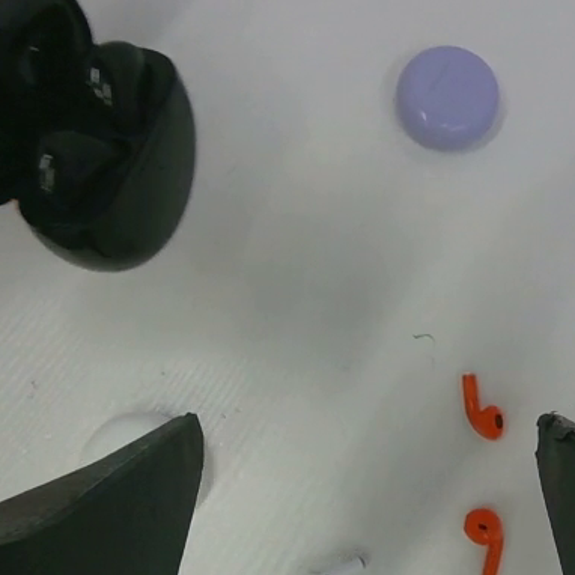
Which is nearer the gripper: the lilac disc near (447, 91), or the black earbud near (116, 71)?
A) the black earbud
B) the lilac disc
A) the black earbud
